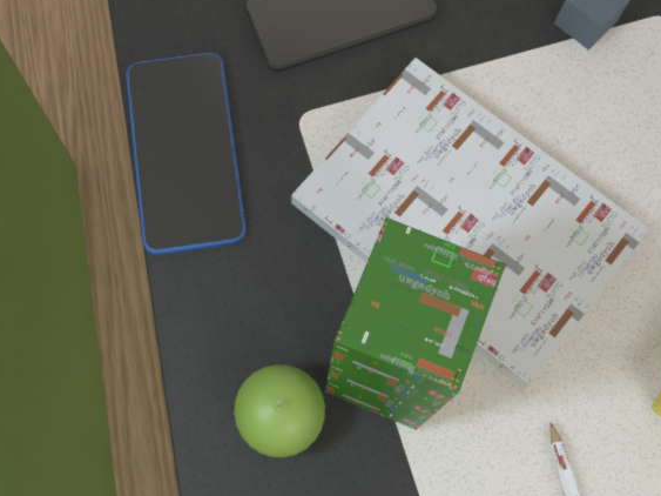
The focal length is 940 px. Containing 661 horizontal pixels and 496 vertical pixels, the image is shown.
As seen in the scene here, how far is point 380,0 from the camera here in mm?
760

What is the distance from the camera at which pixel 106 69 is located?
5.633ft

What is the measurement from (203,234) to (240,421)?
149mm

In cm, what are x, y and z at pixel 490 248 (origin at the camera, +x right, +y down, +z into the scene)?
(11.7, 0.0, 68.9)

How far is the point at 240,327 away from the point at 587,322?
10.05 inches

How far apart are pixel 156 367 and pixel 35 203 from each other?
1.318 feet

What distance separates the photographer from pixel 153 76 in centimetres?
73.4

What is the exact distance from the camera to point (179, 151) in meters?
0.717

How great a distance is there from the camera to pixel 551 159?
28.01 inches

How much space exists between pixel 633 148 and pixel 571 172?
0.066 metres

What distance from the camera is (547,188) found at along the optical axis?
70.4cm

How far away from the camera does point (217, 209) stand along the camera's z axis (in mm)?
704

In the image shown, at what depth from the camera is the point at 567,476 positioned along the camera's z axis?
0.654m

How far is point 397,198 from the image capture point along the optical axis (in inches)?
27.50

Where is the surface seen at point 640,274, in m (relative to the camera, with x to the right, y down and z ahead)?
(0.231, 0.020, 0.708)

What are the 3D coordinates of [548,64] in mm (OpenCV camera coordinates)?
(175, -148, 757)
